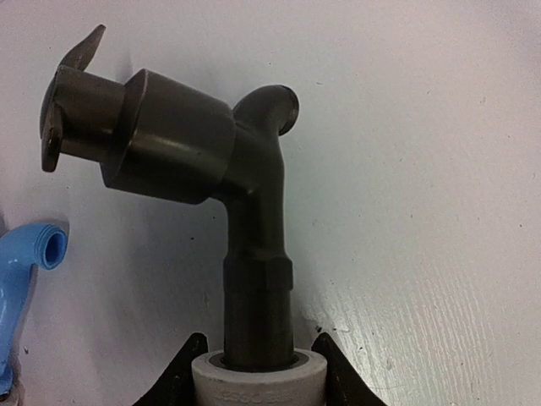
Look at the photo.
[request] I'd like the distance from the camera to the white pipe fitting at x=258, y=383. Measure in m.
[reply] 0.058 meters
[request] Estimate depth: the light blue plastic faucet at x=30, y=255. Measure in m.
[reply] 0.095 meters
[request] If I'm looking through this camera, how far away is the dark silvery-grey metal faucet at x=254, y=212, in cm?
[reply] 7.6 centimeters
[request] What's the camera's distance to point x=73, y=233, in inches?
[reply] 4.5 inches
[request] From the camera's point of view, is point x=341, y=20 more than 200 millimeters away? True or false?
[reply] false
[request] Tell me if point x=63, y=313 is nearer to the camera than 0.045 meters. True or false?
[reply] false
